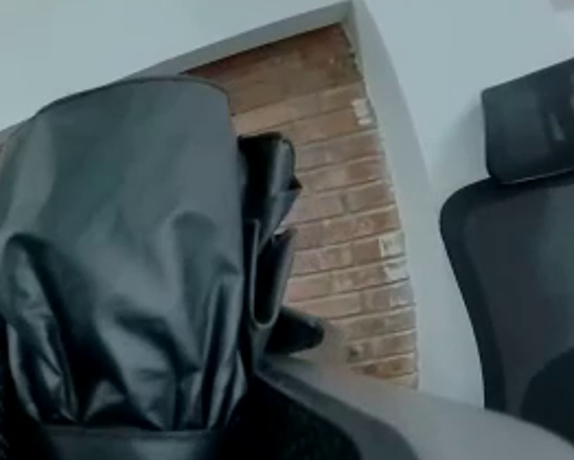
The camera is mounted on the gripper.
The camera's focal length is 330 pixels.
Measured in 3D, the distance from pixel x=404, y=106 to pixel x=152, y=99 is 63.4 cm.
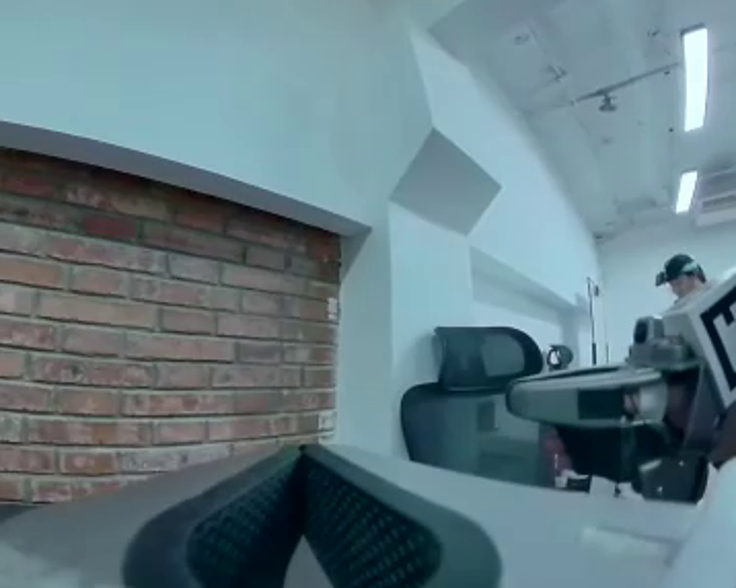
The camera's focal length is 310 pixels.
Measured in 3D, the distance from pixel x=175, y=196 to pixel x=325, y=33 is 66.3 cm.
